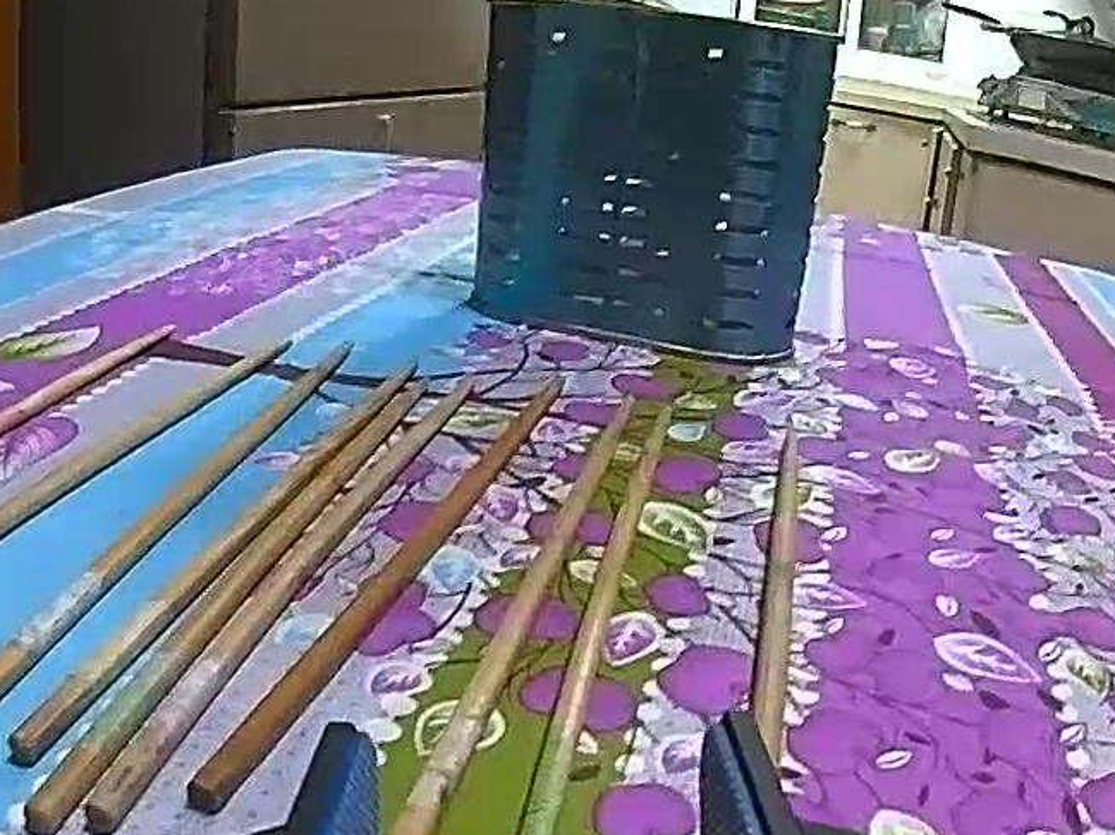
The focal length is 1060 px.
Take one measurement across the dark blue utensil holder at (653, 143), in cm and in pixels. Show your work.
Actual size ≈ 14.0 cm
Edge pixels: (485, 154), (813, 200)
Size in the image = sqrt((813 - 485)^2 + (200 - 154)^2) = 331 px
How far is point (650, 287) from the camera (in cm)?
42.9
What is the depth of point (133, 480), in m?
0.292
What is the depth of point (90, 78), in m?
1.080
